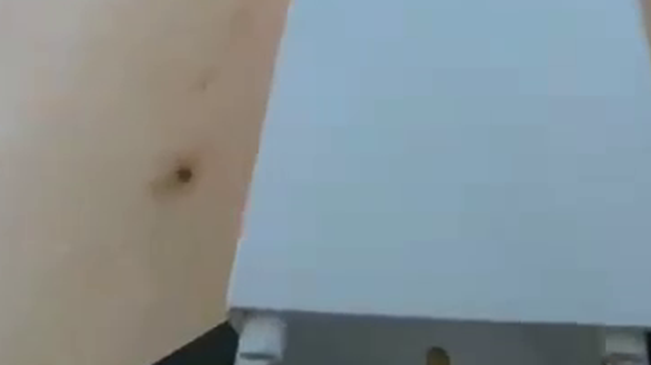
Tell me the gap between the fingertips and the plain white cover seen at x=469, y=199.

About 3.3 centimeters.

